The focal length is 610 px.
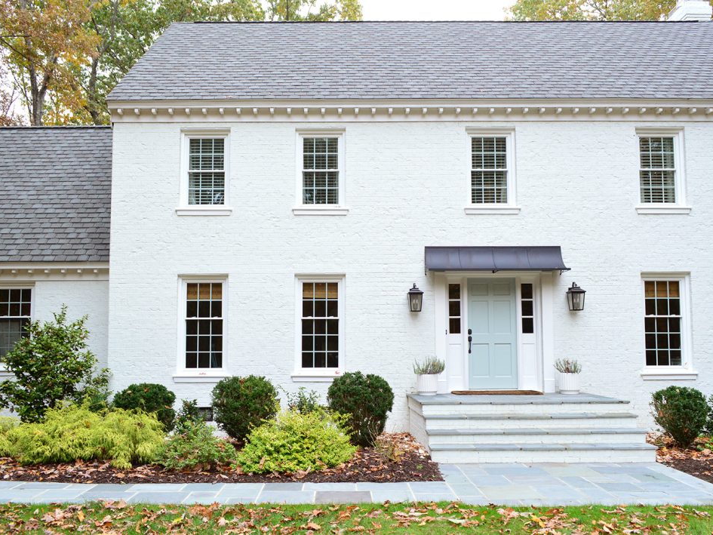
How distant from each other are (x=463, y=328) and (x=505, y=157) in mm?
3661

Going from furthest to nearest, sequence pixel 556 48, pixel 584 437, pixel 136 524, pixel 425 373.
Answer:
pixel 556 48 → pixel 425 373 → pixel 584 437 → pixel 136 524

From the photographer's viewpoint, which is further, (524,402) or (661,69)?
(661,69)

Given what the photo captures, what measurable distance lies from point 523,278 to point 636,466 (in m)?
4.36

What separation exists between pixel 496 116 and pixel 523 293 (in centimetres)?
368

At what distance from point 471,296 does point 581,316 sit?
86.2 inches

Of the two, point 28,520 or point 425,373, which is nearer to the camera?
point 28,520

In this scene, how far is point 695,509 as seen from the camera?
274 inches

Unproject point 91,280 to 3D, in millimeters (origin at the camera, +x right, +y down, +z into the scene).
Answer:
(-5656, 274, 12875)

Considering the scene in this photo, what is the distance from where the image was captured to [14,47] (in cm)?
2261

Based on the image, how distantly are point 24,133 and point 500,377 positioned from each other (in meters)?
13.6

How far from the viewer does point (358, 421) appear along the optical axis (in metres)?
10.3

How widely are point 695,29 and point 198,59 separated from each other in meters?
12.7

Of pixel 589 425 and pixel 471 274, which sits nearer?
pixel 589 425

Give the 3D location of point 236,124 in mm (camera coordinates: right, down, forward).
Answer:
(-2469, -2933, 12452)

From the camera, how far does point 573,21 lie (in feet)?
52.7

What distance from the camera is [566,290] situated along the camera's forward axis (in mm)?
12245

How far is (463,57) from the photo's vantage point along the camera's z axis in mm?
14138

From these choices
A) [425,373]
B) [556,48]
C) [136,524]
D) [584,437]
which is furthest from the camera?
[556,48]

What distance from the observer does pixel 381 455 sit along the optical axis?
9.47 metres

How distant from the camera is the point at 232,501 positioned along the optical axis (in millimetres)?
7218

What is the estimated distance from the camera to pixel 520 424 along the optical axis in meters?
10.2

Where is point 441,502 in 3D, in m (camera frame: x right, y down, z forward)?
(1.00, 2.76, 7.13)
